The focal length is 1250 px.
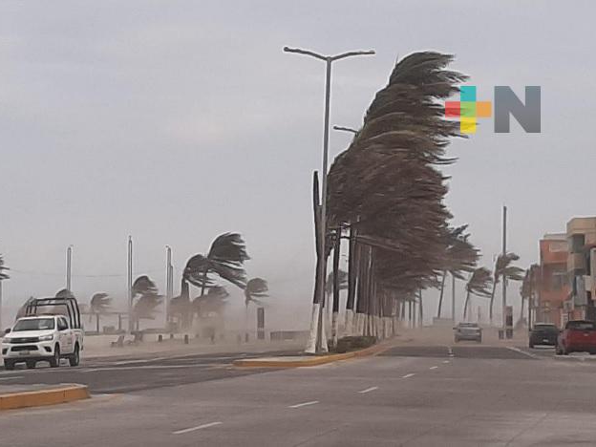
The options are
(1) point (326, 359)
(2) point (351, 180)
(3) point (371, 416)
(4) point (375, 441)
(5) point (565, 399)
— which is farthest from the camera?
(2) point (351, 180)

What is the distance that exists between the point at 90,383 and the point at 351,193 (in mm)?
25099

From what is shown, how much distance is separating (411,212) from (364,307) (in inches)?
835

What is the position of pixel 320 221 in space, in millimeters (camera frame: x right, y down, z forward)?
(867, -92, 48518)

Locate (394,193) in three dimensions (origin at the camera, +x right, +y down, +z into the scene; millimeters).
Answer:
(4224, -1311, 54754)

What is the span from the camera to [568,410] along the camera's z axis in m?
21.9

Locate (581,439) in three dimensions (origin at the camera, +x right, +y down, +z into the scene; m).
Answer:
(3.69, 2.82, 16.40)

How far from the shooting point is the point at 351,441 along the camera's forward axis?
51.7ft

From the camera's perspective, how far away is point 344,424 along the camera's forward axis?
18262 mm

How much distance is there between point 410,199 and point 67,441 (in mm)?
41095

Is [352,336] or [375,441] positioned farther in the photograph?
[352,336]

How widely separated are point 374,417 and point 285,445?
4.60 m

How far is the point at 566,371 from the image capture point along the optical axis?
38686 millimetres

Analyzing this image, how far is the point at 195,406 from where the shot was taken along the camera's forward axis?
71.7 ft

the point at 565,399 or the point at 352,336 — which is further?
the point at 352,336

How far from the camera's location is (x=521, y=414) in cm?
2077

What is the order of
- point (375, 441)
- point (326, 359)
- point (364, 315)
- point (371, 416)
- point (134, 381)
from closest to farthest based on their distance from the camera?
point (375, 441) → point (371, 416) → point (134, 381) → point (326, 359) → point (364, 315)

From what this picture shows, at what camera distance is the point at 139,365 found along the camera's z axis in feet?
144

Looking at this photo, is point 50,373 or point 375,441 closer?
point 375,441

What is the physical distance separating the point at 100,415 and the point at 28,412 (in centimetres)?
169

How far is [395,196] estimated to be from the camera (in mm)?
54817

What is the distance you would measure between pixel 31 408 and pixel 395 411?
20.7ft

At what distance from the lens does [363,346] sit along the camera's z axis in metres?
58.4
